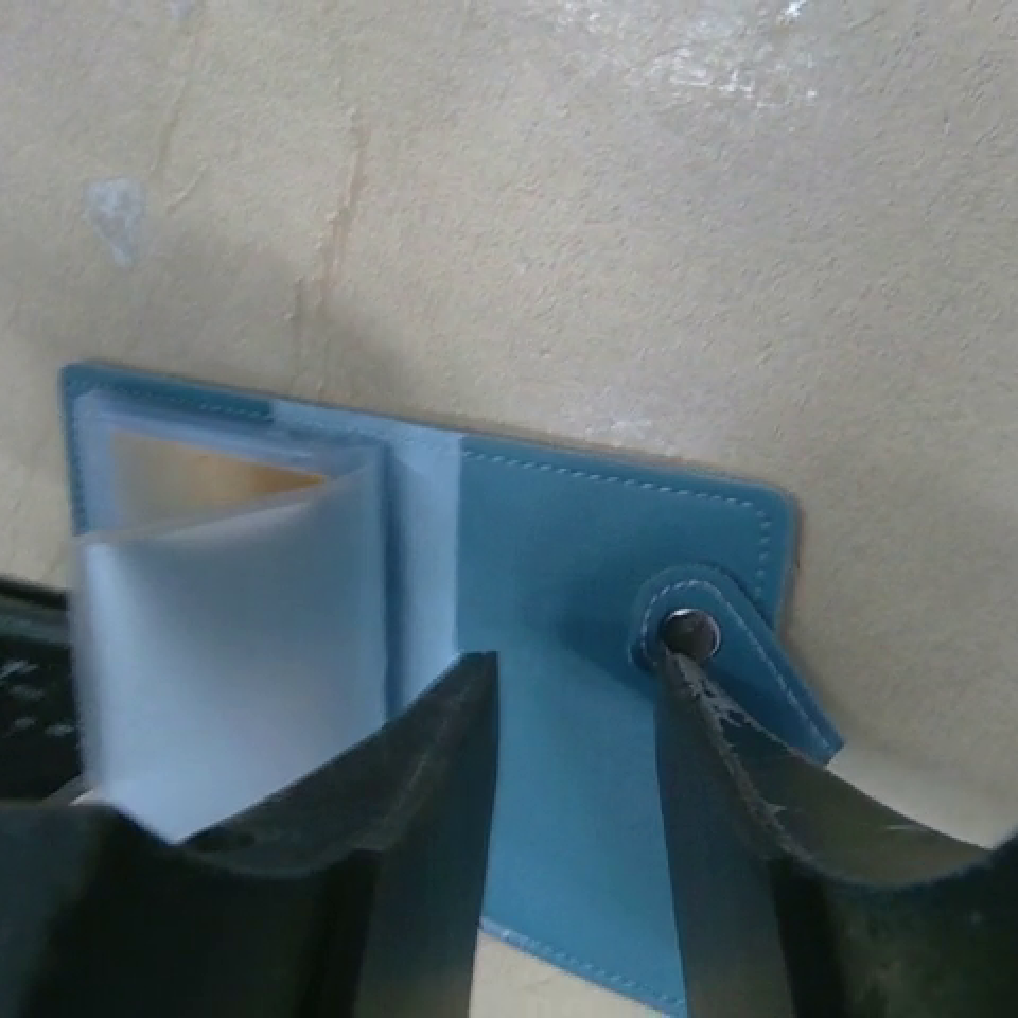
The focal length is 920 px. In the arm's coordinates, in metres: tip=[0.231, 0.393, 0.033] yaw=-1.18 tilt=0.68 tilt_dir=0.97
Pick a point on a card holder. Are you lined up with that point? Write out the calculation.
Card holder: at (539, 546)
Going straight down, the gripper lands at: (618, 643)
Error right in the picture ≈ -0.015 m
Error up in the picture ≈ 0.017 m
Picture right, in the arm's axes = (cos(yaw), sin(yaw)) = (cos(-1.18), sin(-1.18)) = (0.381, -0.925)
Picture up, in the arm's axes = (-sin(yaw), cos(yaw)) = (0.925, 0.381)
Move = error right * picture right + error up * picture up = -0.015 * (0.381, -0.925) + 0.017 * (0.925, 0.381) = (0.010, 0.020) m
Target = tip + move = (0.231, 0.393) + (0.010, 0.020) = (0.241, 0.413) m
Distance to move = sqrt(0.010^2 + 0.020^2) = 0.022 m
Lined up (within 0.02 m)? 0.022 >= 0.02, so no
